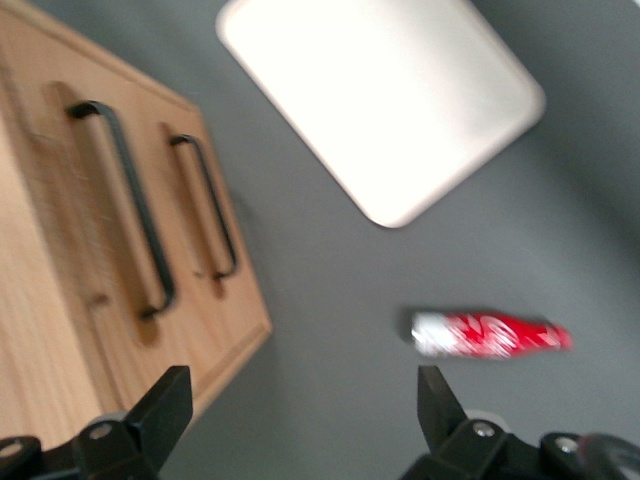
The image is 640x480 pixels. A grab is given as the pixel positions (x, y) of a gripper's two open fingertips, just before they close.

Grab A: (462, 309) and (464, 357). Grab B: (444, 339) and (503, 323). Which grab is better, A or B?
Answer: A

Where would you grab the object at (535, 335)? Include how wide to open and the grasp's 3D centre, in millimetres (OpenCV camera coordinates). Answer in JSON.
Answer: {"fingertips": [[478, 306], [484, 358]], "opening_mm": 72, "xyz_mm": [211, 124, 518]}

